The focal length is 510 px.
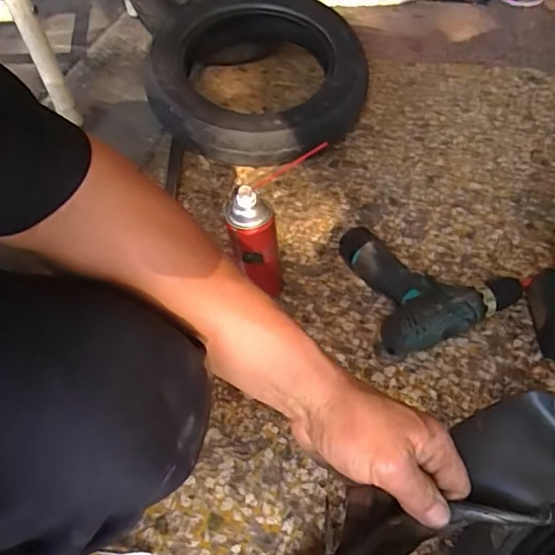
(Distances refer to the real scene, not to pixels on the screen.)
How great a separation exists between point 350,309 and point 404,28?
75.6 centimetres

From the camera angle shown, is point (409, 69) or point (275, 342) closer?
point (275, 342)

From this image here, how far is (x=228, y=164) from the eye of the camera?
34.33 inches

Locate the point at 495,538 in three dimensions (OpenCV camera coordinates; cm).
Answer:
(17.8, 21.2, 40.5)

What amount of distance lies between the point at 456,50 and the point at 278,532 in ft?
3.185

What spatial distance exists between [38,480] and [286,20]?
36.27 inches

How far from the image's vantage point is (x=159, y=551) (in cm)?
51.5

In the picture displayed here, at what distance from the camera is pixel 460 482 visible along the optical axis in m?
0.317

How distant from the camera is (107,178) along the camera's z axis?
32.0 centimetres

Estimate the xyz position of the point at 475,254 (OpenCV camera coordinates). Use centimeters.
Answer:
(28.0, -3.2, 71.9)

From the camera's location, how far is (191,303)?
32.1cm

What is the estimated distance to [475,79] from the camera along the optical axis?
0.984m

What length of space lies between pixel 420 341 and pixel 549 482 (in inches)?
11.56

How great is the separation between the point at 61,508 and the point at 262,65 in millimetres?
982

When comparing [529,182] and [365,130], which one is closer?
[529,182]

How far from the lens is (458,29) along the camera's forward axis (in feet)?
3.581

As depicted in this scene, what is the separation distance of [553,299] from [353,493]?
396 millimetres

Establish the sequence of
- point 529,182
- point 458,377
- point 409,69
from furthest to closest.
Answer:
1. point 409,69
2. point 529,182
3. point 458,377

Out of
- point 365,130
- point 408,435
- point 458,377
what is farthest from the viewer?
point 365,130

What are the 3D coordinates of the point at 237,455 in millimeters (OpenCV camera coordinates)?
(-45, 199, 571)

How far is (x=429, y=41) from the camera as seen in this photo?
1.070 metres

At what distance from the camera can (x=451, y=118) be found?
914 millimetres

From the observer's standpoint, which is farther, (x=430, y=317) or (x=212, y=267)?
(x=430, y=317)
